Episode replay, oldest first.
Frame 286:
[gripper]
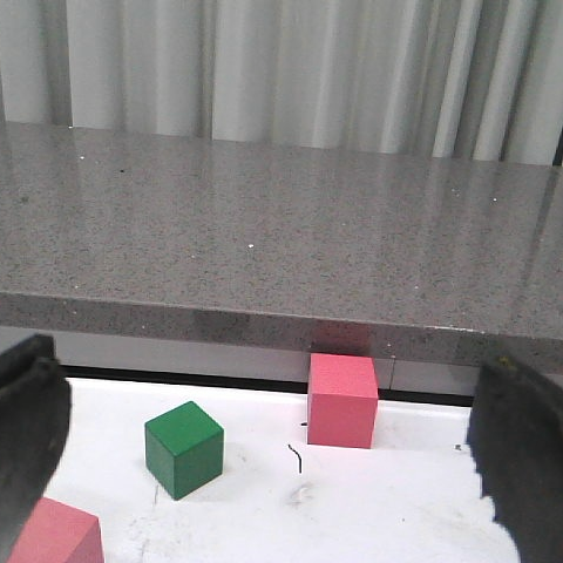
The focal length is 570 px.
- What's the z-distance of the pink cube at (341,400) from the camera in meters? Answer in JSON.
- {"value_m": 0.508}
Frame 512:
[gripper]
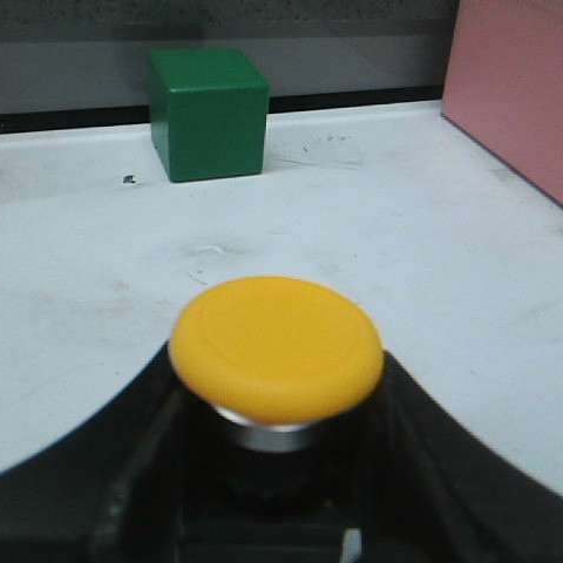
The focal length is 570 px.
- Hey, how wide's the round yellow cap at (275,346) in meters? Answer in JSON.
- {"value_m": 0.039}
